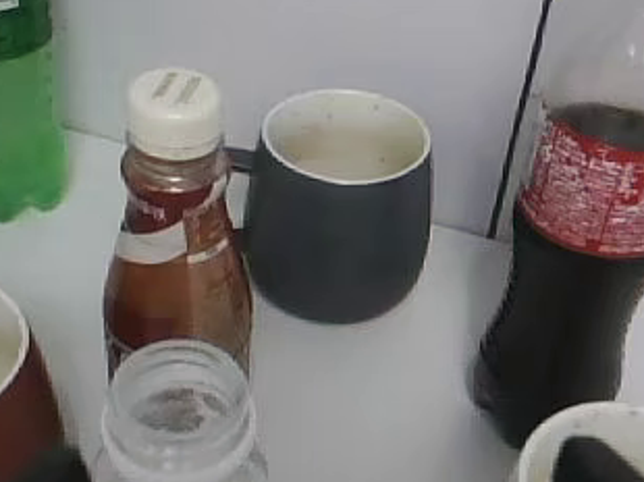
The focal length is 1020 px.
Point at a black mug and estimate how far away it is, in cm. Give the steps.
Pixel: (337, 231)
Edges: (331, 90), (331, 323)
Apparent size = 323 - 90 = 233 px
Actual size ≈ 10.8 cm
Depth = focal length * actual size / apparent size = 1020 * 10.8 / 233 = 47.3 cm
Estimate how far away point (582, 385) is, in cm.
40.2
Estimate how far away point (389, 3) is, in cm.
47.2
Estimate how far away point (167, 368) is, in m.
0.27
